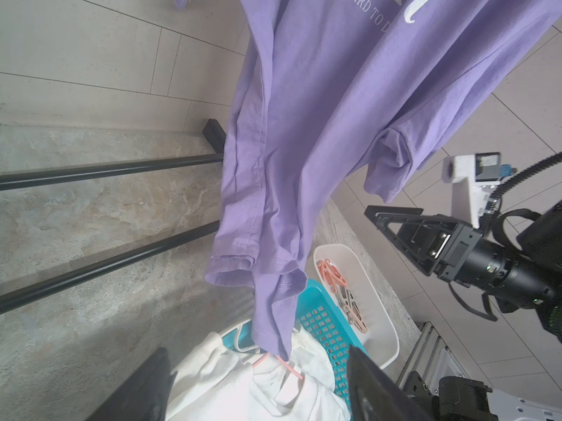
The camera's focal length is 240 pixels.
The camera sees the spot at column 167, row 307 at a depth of 338 millimeters.
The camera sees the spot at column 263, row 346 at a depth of 285 millimeters.
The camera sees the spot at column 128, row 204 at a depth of 387 millimeters.
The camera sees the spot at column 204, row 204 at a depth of 484 millimeters.
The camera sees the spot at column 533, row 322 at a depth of 625 millimeters.
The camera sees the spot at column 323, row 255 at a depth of 588 millimeters.
